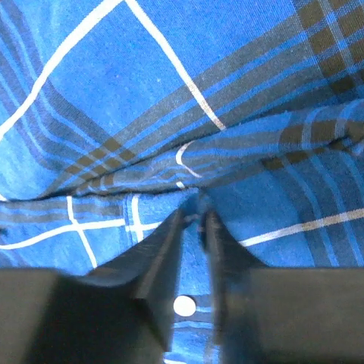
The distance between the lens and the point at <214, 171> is 126 mm.
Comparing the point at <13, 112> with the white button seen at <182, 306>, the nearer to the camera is the point at <13, 112>.
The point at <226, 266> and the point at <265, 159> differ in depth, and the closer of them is the point at <226, 266>.
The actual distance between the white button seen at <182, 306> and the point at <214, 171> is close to 85 mm.
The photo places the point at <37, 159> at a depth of 147 mm.
